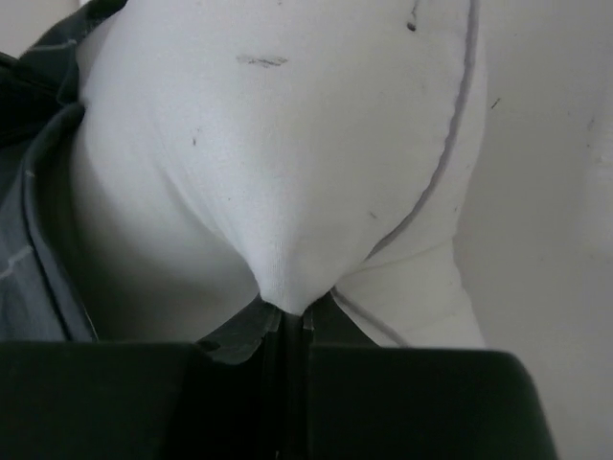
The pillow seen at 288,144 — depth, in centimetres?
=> 10.9 centimeters
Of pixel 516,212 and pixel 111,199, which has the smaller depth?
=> pixel 111,199
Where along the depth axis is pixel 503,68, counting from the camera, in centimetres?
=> 19.6 centimeters
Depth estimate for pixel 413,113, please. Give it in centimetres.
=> 13.5 centimeters
